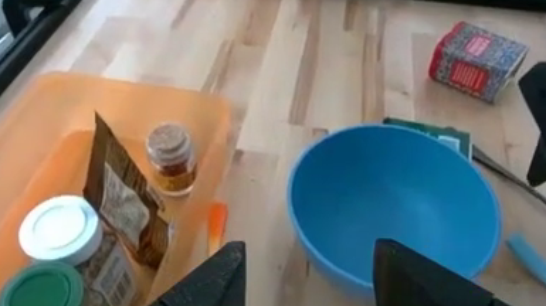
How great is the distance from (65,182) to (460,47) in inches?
16.61

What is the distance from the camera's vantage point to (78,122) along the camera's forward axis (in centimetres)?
45.8

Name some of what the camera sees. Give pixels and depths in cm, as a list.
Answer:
- brown pouch [126,203]: 31.5 cm

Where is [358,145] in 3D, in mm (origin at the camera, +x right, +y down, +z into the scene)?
(70, -6, 378)

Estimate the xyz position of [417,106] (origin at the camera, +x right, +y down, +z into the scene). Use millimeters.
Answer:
(156, -49, 498)

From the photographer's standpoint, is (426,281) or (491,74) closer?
(426,281)

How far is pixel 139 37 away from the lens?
1.900 feet

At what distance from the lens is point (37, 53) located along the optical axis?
55.6 centimetres

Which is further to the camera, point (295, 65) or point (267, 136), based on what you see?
point (295, 65)

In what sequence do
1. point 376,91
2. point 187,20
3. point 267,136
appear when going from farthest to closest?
point 187,20, point 376,91, point 267,136

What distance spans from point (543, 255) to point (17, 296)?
0.383 m

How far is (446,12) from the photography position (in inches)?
24.70

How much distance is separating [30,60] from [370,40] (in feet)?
1.352

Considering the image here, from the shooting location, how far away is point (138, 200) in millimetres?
331

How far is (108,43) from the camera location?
1.874ft

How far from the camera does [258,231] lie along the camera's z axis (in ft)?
1.269

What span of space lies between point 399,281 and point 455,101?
1.507 feet

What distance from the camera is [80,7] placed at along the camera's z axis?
24.65 inches
